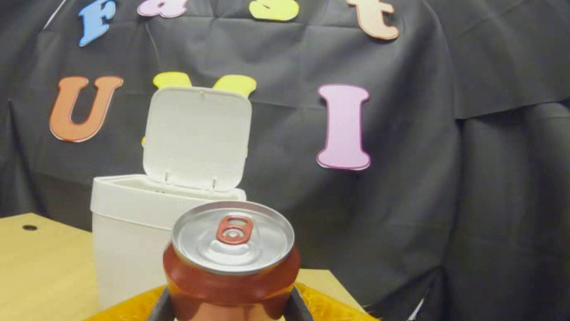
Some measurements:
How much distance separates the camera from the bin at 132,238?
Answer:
25.4 cm
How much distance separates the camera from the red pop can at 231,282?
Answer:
9.1 cm
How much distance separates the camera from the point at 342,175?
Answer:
79.3 cm
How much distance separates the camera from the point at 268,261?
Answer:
9.9 cm
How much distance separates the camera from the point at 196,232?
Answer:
10.7 cm
